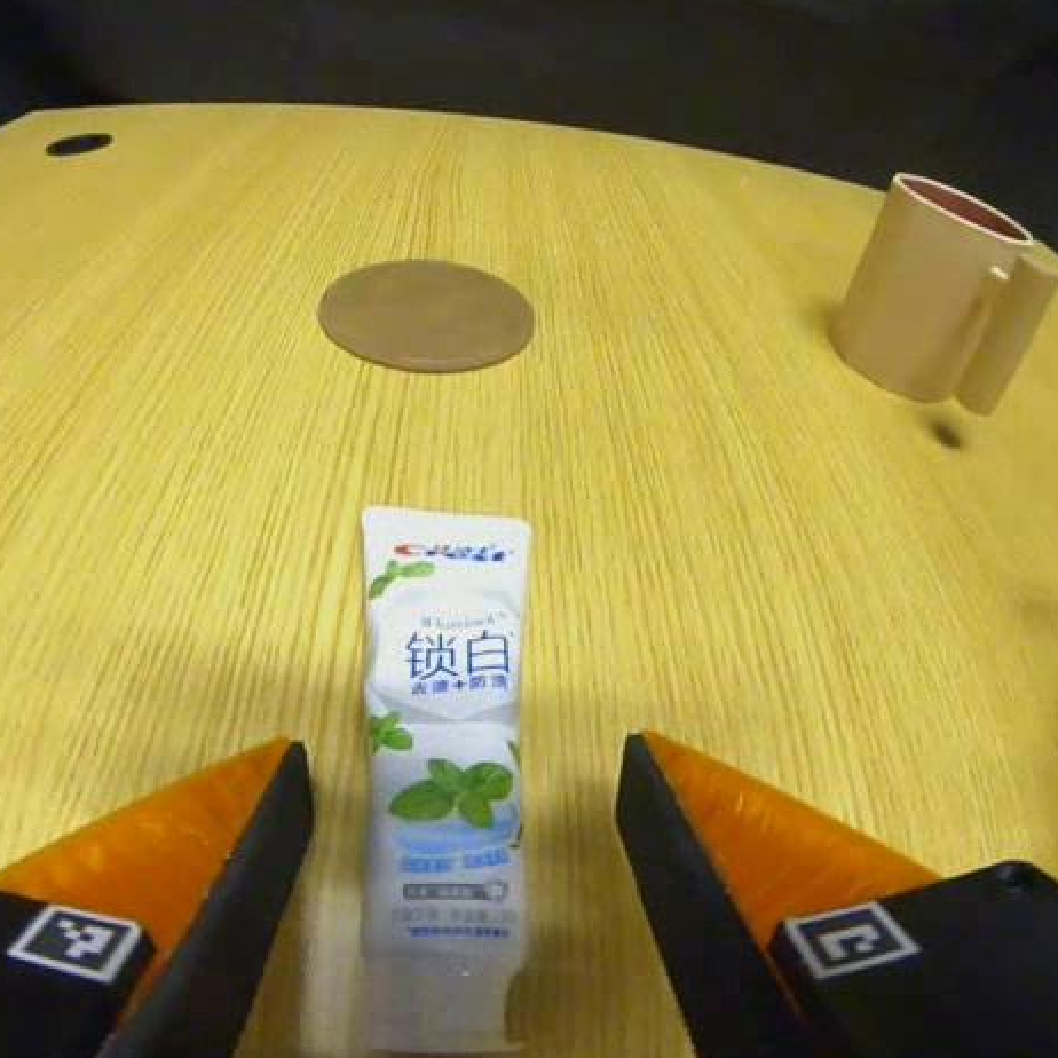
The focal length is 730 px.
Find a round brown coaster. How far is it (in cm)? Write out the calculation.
Location: (417, 314)
Opposite edges: (319, 314), (532, 314)
Size in the image = 532 - 319 = 213 px
Actual size: about 9.0 cm
Depth = focal length * actual size / size in the image = 730 * 9.0 / 213 = 30.8 cm
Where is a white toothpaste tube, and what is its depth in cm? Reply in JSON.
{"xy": [438, 555], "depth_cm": 18.9}
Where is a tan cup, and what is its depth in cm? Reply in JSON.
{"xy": [946, 298], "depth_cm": 25.7}
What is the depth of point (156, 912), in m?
0.079
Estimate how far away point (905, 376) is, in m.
0.292
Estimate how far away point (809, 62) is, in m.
0.500
